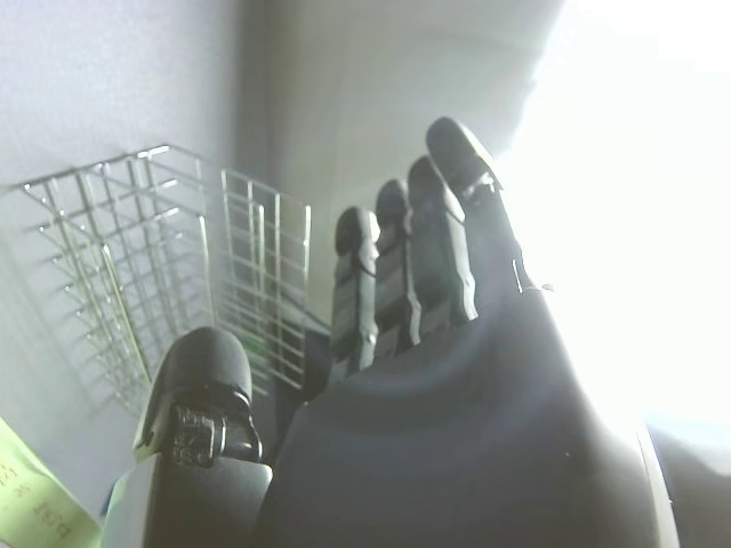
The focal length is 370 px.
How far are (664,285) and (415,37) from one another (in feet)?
1.358

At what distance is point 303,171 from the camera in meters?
0.473

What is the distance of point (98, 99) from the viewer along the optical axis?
0.255 m

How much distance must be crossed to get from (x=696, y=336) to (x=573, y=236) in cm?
23.7

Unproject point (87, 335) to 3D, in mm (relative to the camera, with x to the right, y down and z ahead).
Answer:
(-269, 46, 329)

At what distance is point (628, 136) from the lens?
0.368m

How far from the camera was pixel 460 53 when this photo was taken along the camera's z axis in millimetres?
362

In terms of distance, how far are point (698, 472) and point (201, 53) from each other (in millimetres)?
861

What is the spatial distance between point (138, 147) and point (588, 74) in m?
0.403

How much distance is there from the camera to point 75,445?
1.210 ft

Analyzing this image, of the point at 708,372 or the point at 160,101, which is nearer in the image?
the point at 160,101

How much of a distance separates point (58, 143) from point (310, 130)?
9.85 inches

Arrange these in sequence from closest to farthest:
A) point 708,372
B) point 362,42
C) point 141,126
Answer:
point 141,126 → point 362,42 → point 708,372

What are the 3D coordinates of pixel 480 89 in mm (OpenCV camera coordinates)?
(95, -198, 377)

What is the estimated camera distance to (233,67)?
0.350 meters

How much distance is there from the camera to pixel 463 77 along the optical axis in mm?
374

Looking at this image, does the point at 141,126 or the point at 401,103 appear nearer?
the point at 141,126

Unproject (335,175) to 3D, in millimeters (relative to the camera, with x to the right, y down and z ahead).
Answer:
(-65, -138, 467)

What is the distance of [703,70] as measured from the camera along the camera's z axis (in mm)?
319

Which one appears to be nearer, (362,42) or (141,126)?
(141,126)

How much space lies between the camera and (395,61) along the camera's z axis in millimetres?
380

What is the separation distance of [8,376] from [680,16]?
617 mm

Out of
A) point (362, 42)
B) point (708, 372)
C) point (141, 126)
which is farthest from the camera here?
point (708, 372)
